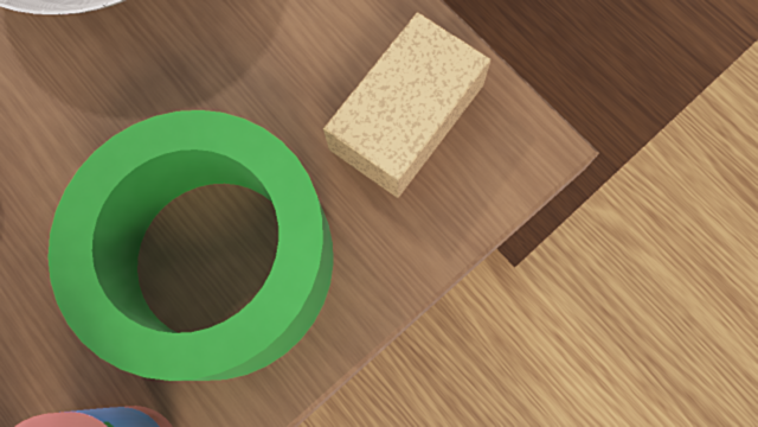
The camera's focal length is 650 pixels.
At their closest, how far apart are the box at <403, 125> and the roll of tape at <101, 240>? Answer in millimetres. 20
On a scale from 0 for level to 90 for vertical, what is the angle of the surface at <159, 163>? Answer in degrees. 89
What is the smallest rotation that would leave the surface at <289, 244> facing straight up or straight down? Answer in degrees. 0
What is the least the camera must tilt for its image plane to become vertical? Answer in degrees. 75
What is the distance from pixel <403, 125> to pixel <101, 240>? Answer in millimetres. 139
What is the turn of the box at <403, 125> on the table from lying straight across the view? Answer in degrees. 54
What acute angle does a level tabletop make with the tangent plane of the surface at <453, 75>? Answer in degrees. 0
